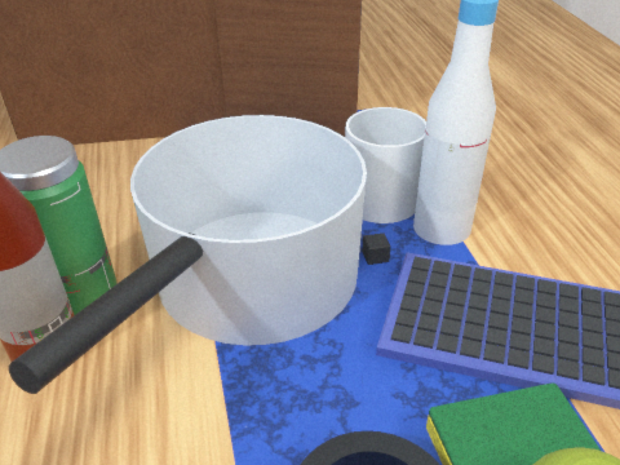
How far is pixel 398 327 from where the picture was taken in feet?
1.729

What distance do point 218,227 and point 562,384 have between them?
365mm

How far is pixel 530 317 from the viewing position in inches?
21.09

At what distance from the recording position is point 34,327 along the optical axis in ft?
1.569

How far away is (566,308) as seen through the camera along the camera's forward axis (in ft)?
1.785

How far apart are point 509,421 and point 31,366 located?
12.59 inches

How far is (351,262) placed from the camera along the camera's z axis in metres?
0.549

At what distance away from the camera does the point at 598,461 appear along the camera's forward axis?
1.180 ft

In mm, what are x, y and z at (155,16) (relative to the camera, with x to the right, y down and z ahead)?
(-176, -244, 737)

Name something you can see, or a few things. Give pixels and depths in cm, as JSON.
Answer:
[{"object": "bottle", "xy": [459, 128], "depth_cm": 56.5}, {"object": "pot", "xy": [231, 202], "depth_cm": 67.0}, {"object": "block", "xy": [376, 248], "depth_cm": 60.6}, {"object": "sponge", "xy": [503, 438], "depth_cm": 43.0}]

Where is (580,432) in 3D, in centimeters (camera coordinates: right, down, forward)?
(19.1, 14.1, 43.4)

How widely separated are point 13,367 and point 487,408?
12.54 inches

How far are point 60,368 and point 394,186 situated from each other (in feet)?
1.296

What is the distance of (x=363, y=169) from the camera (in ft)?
1.775

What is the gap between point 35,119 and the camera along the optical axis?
0.786m
